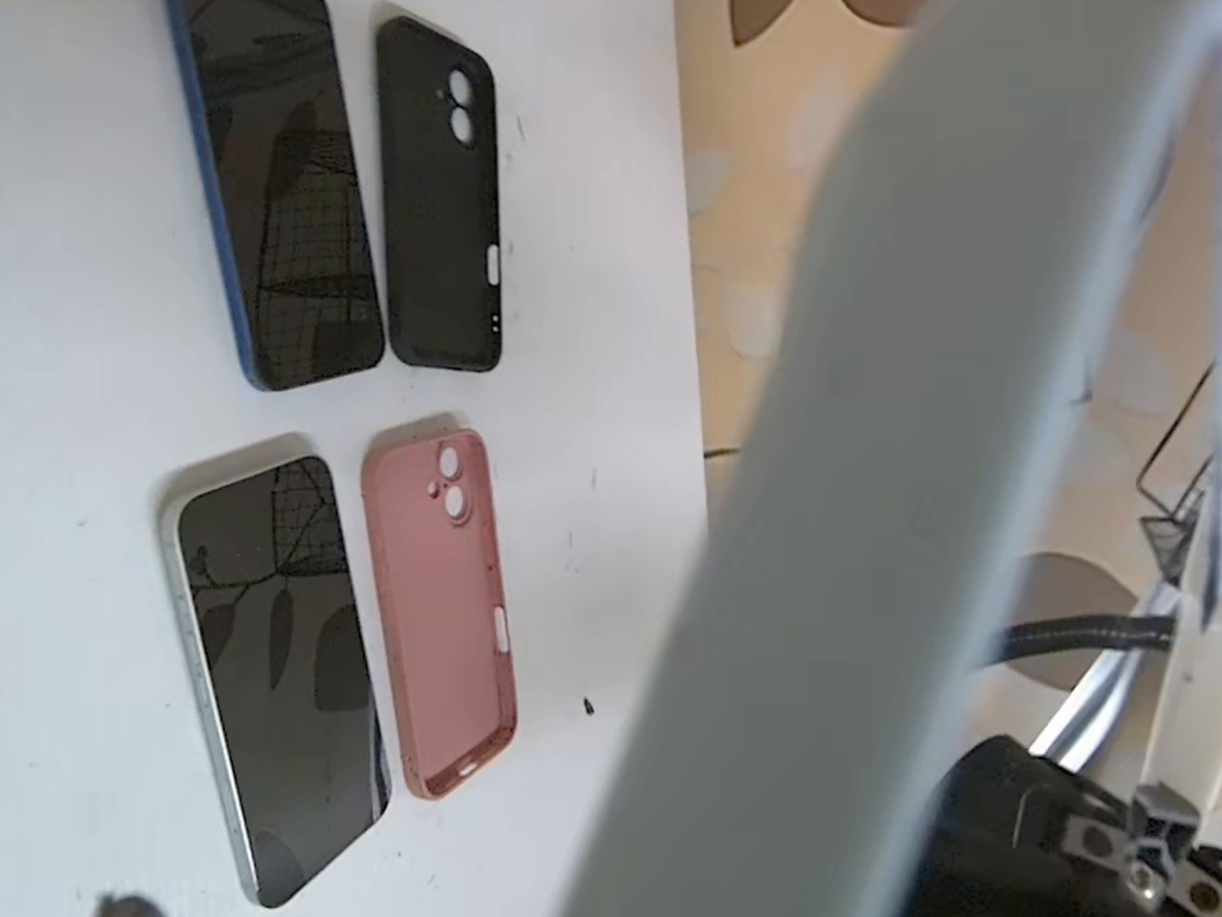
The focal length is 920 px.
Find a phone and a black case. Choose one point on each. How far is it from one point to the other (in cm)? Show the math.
Phone: pixel (252, 22), depth ≈ 34.6 cm
Black case: pixel (444, 221), depth ≈ 44.2 cm
Offset in the image plane ≈ 7.3 cm
Depth offset = 44.2 - 34.6 = 9.6 cm
Straight-line distance = sqrt(offset in the image plane^2 + depth offset^2) = sqrt(7.3^2 + 9.6^2) = 12.1 cm
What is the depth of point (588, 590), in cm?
54.7
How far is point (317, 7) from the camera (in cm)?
37.3
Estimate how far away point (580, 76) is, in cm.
57.8
